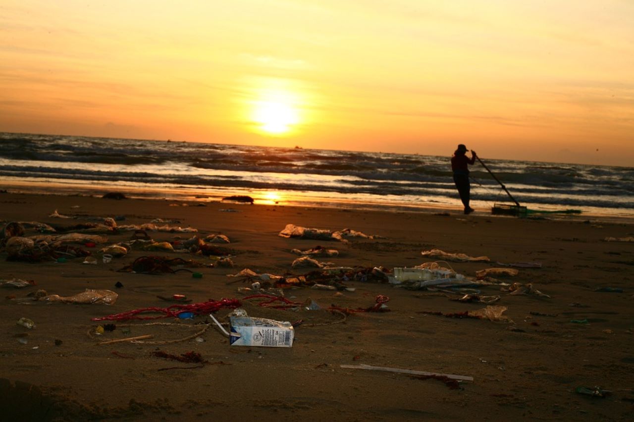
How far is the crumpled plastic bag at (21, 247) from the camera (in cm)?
737.1
